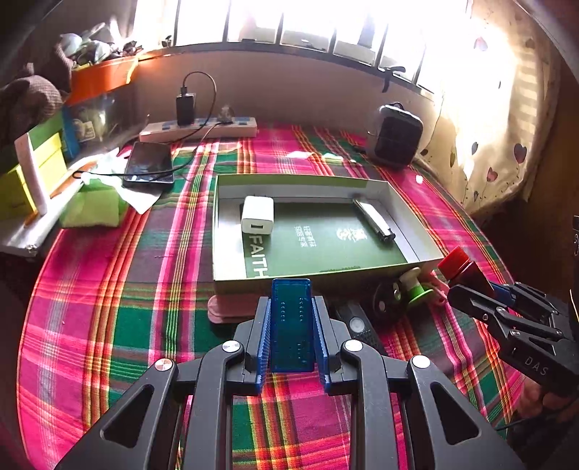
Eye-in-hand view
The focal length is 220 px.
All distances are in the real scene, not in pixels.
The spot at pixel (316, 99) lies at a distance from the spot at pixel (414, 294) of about 55 cm.
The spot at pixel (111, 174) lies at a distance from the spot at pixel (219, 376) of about 27 cm.
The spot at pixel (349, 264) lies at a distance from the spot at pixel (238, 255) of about 11 cm.
